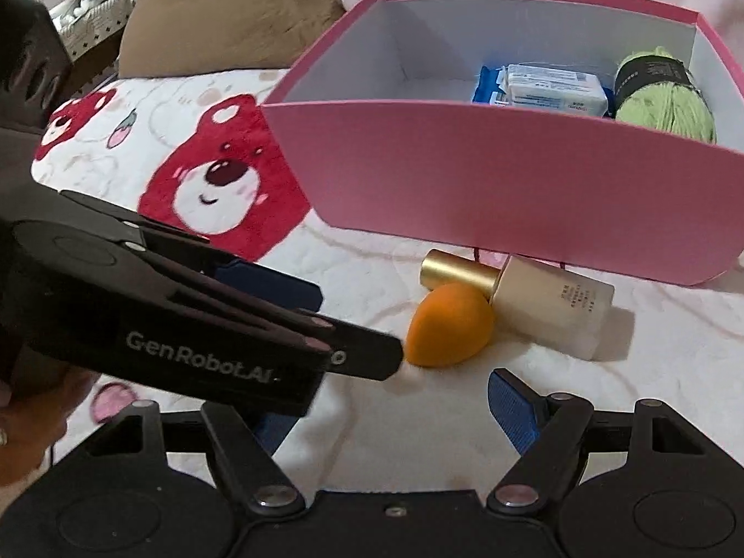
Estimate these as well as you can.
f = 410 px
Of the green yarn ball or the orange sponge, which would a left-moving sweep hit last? The orange sponge
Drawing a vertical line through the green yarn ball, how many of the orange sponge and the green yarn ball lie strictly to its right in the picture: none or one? None
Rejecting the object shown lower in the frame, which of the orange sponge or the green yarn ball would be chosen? The green yarn ball
